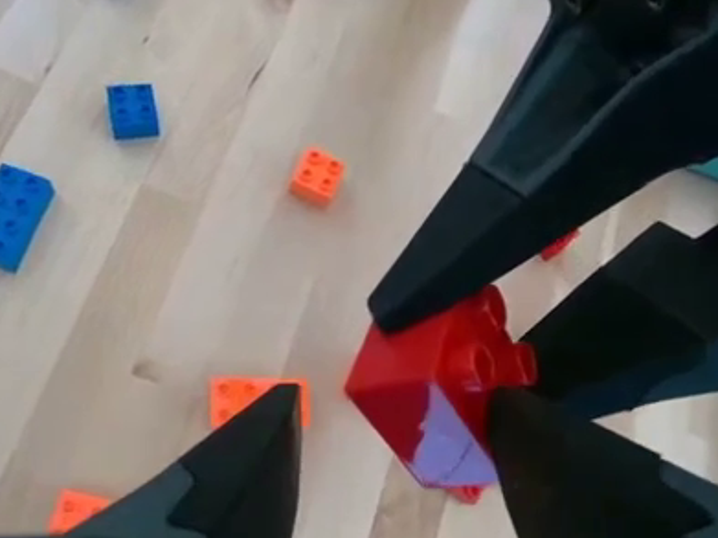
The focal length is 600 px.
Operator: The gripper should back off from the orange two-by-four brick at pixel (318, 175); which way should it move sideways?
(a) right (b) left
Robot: (a) right
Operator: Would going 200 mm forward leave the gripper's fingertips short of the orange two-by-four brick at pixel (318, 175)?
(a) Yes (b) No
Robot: (a) Yes
